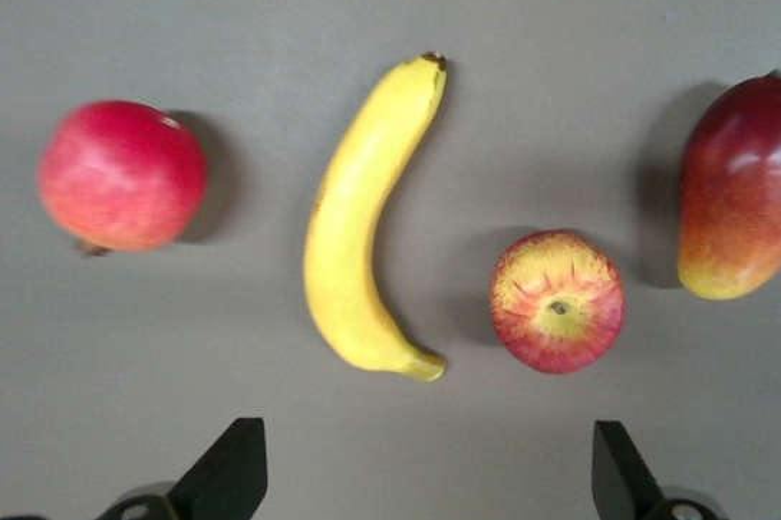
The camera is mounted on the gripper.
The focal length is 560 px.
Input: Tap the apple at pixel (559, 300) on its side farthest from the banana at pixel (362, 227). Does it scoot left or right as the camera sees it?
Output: left
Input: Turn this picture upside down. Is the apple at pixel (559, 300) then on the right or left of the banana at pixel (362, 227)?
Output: left
